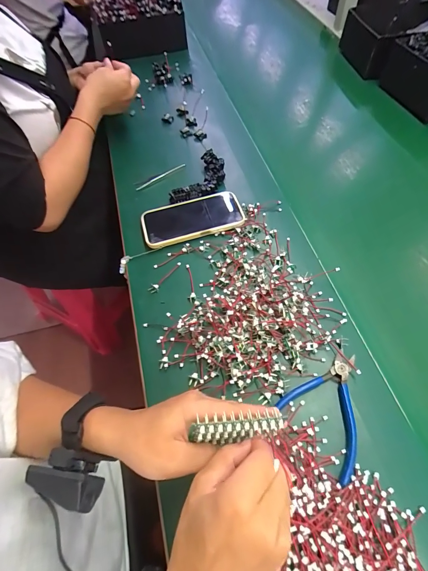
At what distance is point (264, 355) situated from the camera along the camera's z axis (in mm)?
399

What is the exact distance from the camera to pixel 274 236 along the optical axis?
507mm

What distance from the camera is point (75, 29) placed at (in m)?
1.16

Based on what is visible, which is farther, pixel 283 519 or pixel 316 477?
pixel 316 477

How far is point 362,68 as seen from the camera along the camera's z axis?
2.526 feet

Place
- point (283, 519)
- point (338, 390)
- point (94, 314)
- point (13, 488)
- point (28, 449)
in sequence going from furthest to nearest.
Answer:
point (94, 314) → point (338, 390) → point (28, 449) → point (13, 488) → point (283, 519)

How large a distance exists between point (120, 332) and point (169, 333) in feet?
2.47

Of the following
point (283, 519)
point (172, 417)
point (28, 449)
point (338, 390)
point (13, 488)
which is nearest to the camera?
point (283, 519)

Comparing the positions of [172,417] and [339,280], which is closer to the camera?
[172,417]

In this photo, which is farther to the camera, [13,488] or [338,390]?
[338,390]

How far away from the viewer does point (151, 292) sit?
46.5 centimetres

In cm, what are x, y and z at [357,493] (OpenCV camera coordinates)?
(14.9, 21.7, 31.9)

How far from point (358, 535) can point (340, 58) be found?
1.18 metres

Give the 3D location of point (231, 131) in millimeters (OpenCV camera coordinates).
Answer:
(48, -418, 835)

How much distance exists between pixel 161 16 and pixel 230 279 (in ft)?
2.71

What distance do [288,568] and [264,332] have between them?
0.24 meters

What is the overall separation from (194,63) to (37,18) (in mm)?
709

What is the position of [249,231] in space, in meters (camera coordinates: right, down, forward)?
(0.060, -0.090, 0.510)

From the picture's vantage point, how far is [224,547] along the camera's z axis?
19.2cm

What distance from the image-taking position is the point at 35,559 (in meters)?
0.28

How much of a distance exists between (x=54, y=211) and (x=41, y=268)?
156 mm

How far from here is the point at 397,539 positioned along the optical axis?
0.30m

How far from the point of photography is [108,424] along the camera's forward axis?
28.0cm
